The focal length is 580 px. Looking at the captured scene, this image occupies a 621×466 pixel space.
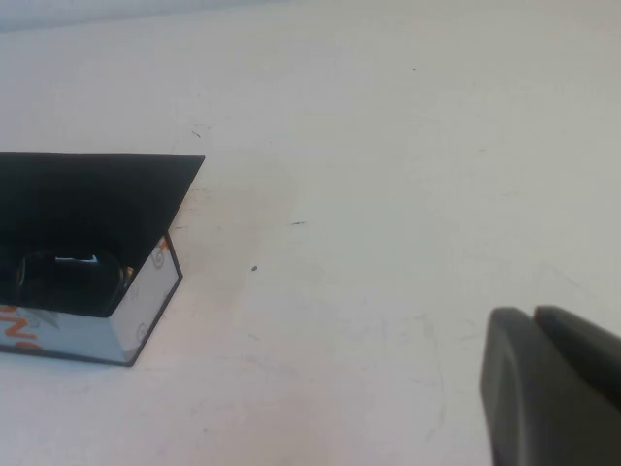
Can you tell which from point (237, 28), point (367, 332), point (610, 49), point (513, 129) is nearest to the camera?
point (367, 332)

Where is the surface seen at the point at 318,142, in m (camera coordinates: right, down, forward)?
(0.013, -0.075, 0.448)

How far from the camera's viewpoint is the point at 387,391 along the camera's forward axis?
0.271 meters

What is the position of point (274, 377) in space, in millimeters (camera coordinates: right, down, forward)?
(-14, 67, 285)

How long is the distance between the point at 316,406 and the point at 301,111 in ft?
0.944

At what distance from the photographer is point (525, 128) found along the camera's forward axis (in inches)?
16.96

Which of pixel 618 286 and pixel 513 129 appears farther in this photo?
pixel 513 129

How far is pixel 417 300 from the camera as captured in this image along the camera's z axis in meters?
0.312

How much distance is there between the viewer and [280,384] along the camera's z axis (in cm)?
28.1

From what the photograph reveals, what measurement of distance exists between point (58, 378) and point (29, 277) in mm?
55

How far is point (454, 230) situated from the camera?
13.87 inches

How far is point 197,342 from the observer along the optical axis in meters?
0.307

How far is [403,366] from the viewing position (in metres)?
0.281

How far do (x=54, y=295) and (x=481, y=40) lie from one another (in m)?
0.450

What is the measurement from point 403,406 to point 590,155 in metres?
0.238

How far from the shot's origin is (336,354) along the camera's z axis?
29.0cm

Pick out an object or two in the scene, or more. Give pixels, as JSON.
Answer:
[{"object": "glasses case", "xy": [88, 223]}]

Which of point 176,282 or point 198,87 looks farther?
point 198,87
